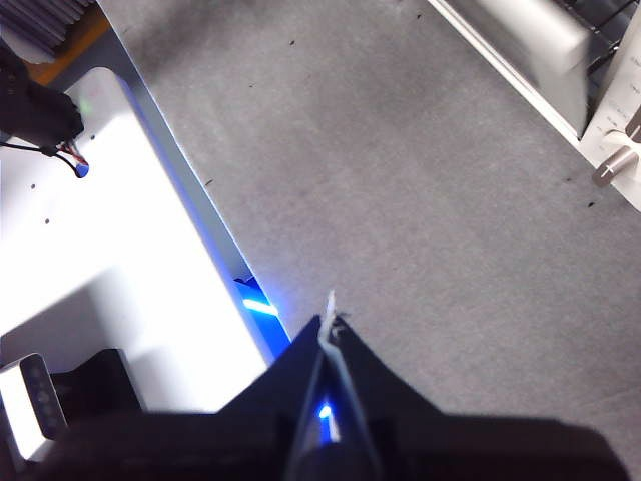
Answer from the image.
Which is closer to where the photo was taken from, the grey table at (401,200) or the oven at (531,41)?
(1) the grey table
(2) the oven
2

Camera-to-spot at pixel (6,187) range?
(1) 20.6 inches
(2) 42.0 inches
1

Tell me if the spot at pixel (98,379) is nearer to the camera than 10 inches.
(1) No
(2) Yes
1

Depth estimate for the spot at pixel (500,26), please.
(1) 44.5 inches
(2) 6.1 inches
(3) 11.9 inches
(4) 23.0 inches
3

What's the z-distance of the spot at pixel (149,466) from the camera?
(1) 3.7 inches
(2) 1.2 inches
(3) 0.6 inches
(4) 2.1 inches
4

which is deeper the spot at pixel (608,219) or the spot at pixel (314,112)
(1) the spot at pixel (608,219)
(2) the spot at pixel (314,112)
2

